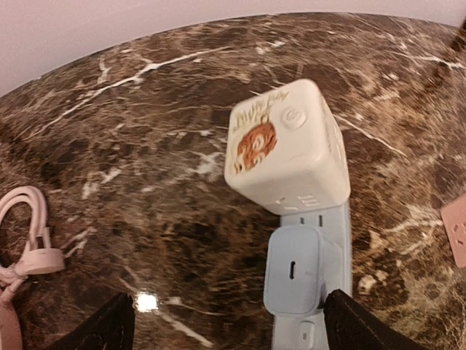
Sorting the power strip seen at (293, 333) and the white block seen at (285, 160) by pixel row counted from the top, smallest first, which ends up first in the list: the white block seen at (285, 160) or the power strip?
The white block
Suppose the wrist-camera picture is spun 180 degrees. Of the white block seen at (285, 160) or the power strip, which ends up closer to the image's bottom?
The white block
